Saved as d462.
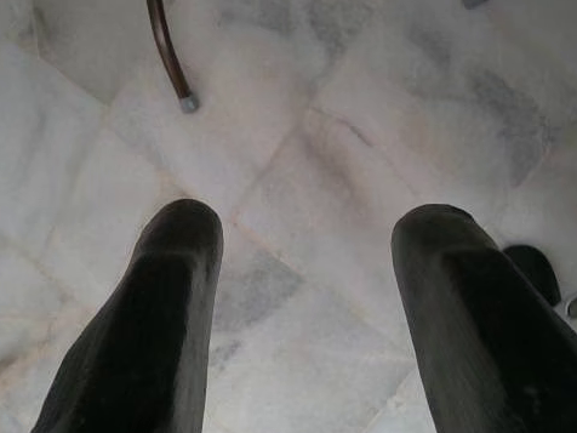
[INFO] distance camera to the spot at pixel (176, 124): 28 inches
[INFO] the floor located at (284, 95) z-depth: 26 inches
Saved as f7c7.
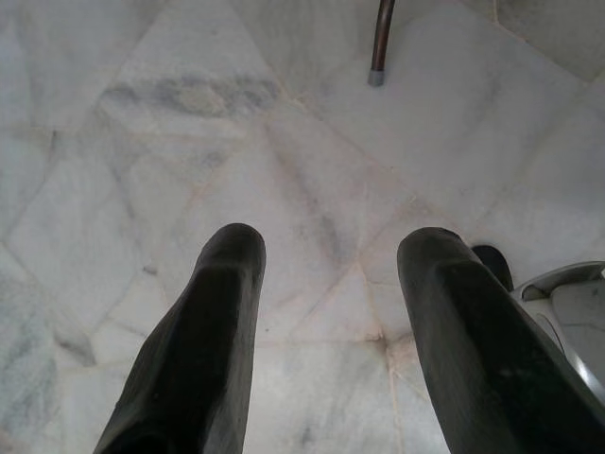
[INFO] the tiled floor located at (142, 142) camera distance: 29 inches
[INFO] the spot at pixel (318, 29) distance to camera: 26 inches
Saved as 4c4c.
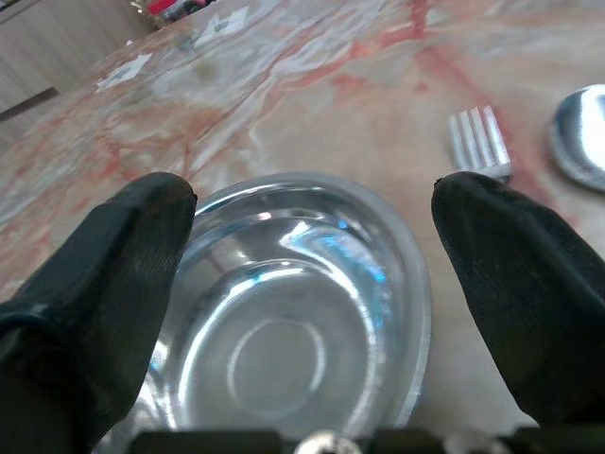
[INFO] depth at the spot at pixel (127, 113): 20 inches
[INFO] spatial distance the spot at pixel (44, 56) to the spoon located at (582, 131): 46 inches
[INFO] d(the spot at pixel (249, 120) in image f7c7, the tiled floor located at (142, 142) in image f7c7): 9 inches
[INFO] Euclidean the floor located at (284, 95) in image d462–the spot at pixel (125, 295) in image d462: 25 inches
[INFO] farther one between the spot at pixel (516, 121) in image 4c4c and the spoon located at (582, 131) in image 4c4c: the spot at pixel (516, 121) in image 4c4c
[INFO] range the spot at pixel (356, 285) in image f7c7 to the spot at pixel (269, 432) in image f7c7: 12 inches
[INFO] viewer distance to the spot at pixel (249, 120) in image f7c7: 27 inches
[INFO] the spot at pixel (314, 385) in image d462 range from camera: 26 inches
